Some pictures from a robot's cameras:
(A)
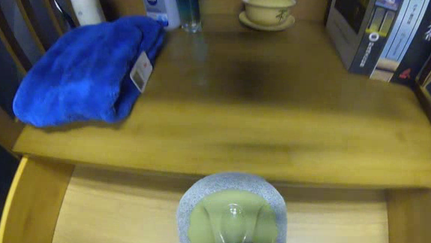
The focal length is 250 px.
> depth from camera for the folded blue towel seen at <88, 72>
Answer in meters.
0.240 m
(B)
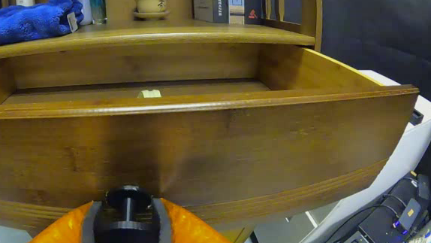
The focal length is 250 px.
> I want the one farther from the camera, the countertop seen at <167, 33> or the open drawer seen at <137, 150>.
The countertop
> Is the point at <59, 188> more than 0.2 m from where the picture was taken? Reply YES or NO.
NO
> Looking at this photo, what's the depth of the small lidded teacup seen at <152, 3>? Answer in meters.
0.482 m
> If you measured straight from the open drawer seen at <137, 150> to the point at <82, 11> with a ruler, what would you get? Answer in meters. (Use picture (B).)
0.497 m
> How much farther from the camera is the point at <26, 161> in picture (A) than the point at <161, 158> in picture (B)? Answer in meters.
0.114 m
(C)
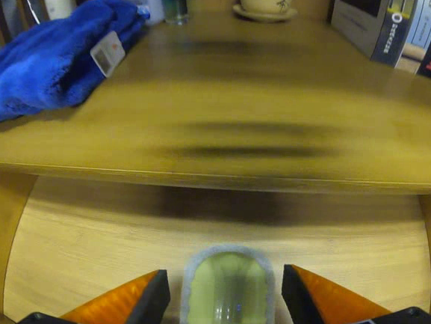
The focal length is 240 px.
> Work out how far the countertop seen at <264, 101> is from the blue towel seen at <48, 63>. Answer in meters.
0.158 m
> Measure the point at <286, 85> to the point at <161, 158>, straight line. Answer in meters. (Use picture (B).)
0.318 m
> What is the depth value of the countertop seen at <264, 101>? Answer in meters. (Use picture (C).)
0.160 m
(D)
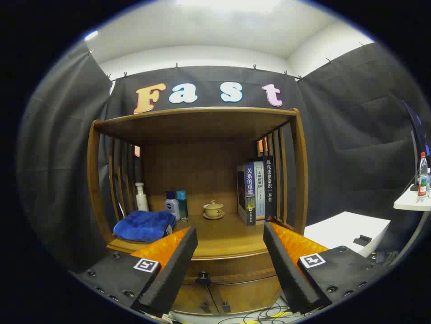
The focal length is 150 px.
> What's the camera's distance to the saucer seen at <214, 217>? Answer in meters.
0.559 m
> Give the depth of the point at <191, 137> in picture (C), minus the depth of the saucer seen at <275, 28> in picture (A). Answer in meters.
-0.218 m
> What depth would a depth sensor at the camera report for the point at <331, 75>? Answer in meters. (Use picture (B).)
0.298 m
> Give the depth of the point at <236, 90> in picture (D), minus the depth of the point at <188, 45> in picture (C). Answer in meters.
0.842 m
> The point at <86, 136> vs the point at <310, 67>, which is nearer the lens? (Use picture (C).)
The point at <86, 136>
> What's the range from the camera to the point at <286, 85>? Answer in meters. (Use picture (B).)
0.405 m
